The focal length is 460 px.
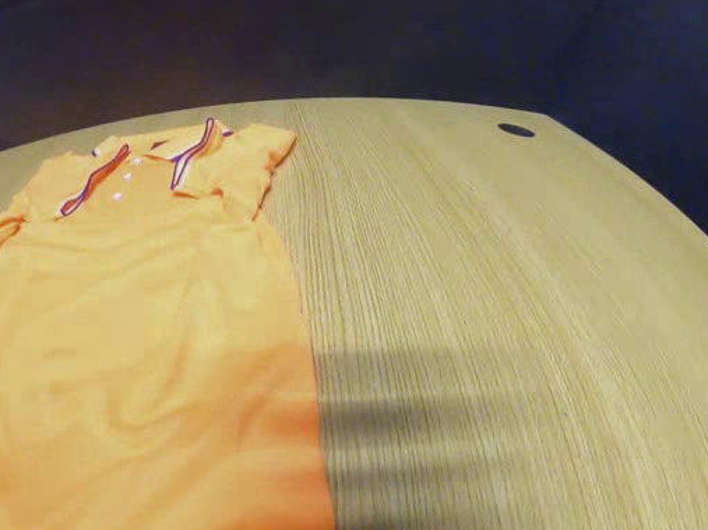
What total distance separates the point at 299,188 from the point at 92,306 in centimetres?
20.3

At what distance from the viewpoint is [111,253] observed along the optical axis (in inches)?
11.23

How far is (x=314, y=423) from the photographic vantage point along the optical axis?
0.183 meters

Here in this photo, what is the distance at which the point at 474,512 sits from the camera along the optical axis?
0.153m

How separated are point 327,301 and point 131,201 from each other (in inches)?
8.57

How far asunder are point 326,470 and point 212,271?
0.512 feet

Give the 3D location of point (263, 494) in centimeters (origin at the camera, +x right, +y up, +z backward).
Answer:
(-3.2, -10.0, -15.0)

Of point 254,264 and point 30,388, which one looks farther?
point 254,264

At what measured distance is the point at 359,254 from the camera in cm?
29.4

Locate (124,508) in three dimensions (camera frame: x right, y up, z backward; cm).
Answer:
(-8.8, -10.7, -13.5)

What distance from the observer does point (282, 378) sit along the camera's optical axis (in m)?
0.202

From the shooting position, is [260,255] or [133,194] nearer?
[260,255]

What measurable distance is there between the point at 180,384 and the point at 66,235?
0.206m

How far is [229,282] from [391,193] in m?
0.175

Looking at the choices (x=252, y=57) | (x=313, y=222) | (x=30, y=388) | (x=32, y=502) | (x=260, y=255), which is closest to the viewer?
(x=32, y=502)

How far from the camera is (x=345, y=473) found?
165 mm

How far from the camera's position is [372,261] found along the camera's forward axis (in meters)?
0.287

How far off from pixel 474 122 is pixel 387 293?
44.2 centimetres

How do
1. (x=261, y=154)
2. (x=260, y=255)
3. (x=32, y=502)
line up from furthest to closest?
(x=261, y=154), (x=260, y=255), (x=32, y=502)

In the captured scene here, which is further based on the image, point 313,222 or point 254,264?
point 313,222

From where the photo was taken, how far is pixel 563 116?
0.716 meters

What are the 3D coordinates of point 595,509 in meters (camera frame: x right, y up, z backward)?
(0.119, -0.109, -0.155)

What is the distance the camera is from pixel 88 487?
5.54 inches
